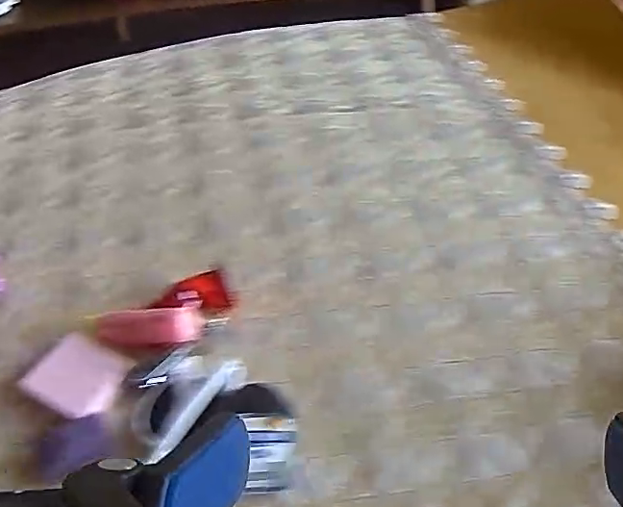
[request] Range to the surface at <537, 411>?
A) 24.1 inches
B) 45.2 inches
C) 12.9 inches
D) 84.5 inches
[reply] C
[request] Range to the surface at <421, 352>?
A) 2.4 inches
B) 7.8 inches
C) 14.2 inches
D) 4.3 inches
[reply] C
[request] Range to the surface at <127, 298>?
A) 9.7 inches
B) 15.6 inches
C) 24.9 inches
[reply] B
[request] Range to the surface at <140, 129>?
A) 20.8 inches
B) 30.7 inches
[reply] A
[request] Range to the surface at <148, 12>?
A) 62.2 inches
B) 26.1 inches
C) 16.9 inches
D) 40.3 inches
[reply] A
